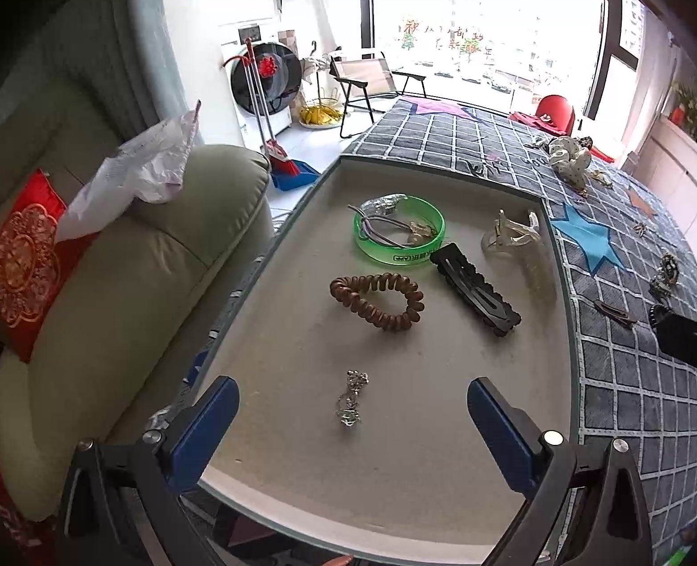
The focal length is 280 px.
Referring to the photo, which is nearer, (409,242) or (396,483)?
(396,483)

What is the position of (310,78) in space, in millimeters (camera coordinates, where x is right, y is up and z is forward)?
(-256, 1376, 1467)

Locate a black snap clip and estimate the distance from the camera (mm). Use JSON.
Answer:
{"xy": [475, 288], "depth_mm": 183}

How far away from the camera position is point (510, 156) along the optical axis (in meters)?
0.340

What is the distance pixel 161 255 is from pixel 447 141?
480 millimetres

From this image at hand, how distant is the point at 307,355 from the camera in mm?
167

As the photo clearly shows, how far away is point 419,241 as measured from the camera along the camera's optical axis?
20.8 centimetres

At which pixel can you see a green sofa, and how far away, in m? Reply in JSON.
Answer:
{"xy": [140, 280], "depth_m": 0.350}

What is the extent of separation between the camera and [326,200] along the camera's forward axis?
0.244 m

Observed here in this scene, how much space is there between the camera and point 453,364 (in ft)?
0.519

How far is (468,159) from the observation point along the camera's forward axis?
0.319 metres

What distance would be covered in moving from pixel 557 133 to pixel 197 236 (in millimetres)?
1847

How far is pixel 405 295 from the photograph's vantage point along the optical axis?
175mm

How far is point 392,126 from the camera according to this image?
1.296ft

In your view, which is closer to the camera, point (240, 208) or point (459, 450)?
point (459, 450)

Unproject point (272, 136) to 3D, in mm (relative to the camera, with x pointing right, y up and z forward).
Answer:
(-349, 683, 1116)

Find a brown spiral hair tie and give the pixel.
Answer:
[376, 300]

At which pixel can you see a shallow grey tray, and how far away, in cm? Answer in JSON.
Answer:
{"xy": [278, 462], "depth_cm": 12.8}

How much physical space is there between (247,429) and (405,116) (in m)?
0.514

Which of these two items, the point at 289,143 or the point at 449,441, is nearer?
the point at 449,441

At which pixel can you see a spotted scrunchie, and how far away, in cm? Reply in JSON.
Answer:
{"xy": [569, 156], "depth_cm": 29.9}

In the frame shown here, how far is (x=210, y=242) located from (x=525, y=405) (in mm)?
463

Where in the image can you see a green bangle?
(399, 235)
